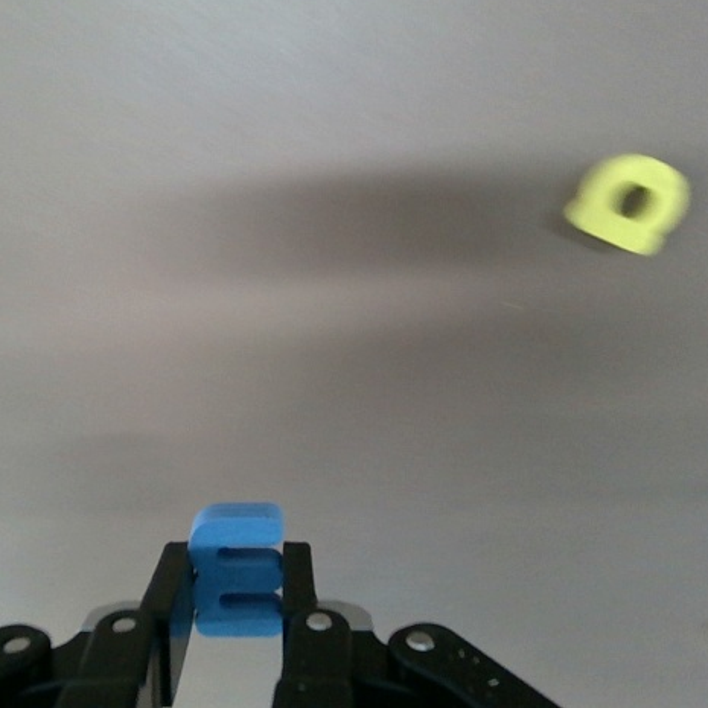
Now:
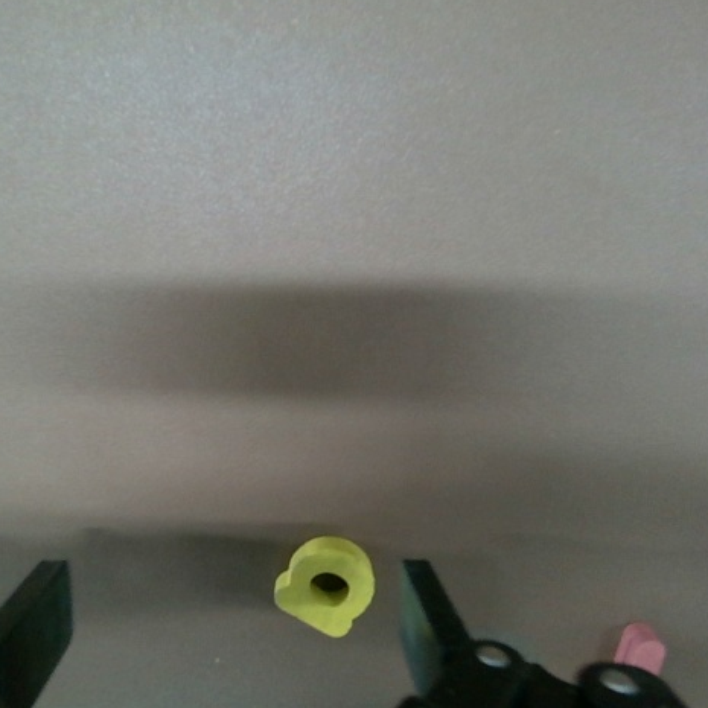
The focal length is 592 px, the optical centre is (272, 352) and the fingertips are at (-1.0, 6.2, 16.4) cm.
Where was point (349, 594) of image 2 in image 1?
[659, 207]
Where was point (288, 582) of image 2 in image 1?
[591, 202]
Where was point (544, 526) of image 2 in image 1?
out of view
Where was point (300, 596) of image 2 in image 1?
[603, 215]
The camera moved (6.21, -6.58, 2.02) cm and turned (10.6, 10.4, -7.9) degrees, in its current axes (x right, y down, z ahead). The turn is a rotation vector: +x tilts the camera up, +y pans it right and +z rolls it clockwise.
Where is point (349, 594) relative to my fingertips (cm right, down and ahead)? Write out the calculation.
Match in image 1: (659, 207)
Lens distortion: small
With the camera's turn undone = (659, 207) rotated by (-10.6, -10.4, 7.9) degrees = (522, 368)
Disparity in y = 368 − 594 = -226 px
Pixels from centre = 368 − 352 = 16 px
Depth = (focal length × move down − pixels from centre × move ahead) / disparity = (592 × (-6.58) − 16 × 2.02) / (-226) = (-3895.36 − 32.32) / (-226) = -3927.68 / (-226) = 17.4 cm
Right of the camera = (x − centre x) × depth / focal length = (349 − 272) × 17.4 / 592 = 2.3 cm
Down from the camera = (y − centre y) × depth / focal length = (594 − 352) × 17.4 / 592 = 7.1 cm
Offset = (right, down, depth) − fingertips = (2.3, 7.1, 17.4) − (-1.0, 6.2, 16.4) = (3.3, 0.9, 1.0) cm
Between the fingers? maybe
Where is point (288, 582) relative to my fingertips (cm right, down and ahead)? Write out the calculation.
Match in image 1: (591, 202)
Lens distortion: small
With the camera's turn undone = (591, 202) rotated by (-10.6, -10.4, 7.9) degrees = (467, 355)
Disparity in y = 355 − 582 = -227 px
Pixels from centre = 355 − 352 = 3 px
Depth = (focal length × move down − pixels from centre × move ahead) / disparity = (592 × (-6.58) − 3 × 2.02) / (-227) = (-3895.36 − 6.06) / (-227) = -3901.42 / (-227) = 17.2 cm
Right of the camera = (x − centre x) × depth / focal length = (288 − 272) × 17.2 / 592 = 0.5 cm
Down from the camera = (y − centre y) × depth / focal length = (582 − 352) × 17.2 / 592 = 6.7 cm
Offset = (right, down, depth) − fingertips = (0.5, 6.7, 17.2) − (-1.0, 6.2, 16.4) = (1.5, 0.5, 0.8) cm
Between the fingers? maybe
